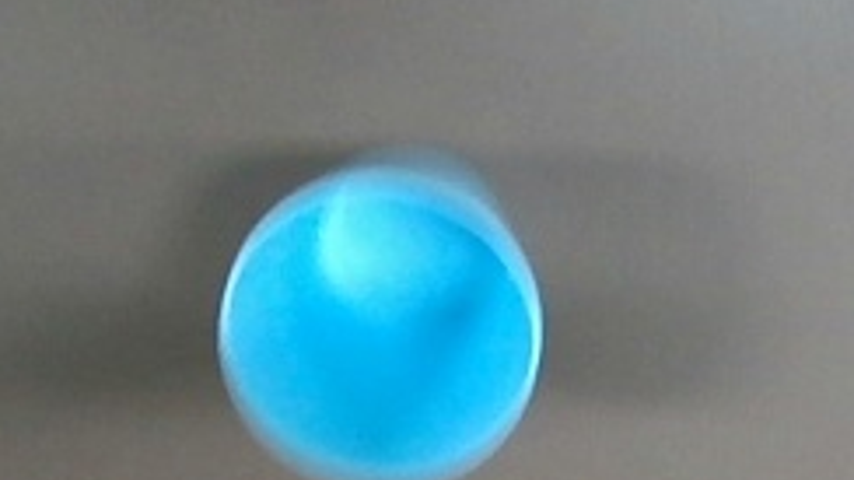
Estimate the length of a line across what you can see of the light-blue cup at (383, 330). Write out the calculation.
True size ~ 8.2 cm
Endpoints: (236, 404), (524, 260)
Size in pixels = sqrt((524 - 236)**2 + (404 - 260)**2) = 322 px
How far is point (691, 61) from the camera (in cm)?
38.0
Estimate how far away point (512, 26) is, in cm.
37.7
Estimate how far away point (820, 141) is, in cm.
38.9
